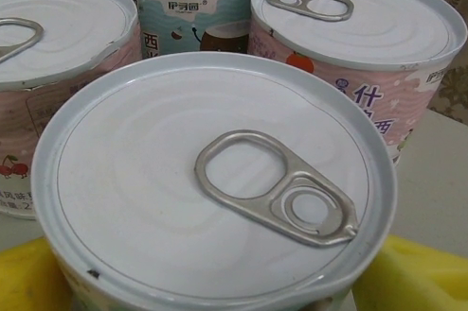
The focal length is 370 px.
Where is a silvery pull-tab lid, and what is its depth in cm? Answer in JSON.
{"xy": [272, 210], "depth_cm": 6.8}
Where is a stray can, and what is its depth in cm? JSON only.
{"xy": [241, 215], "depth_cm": 6.8}
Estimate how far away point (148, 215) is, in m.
0.07
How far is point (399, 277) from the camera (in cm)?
7.1
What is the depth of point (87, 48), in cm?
11.2
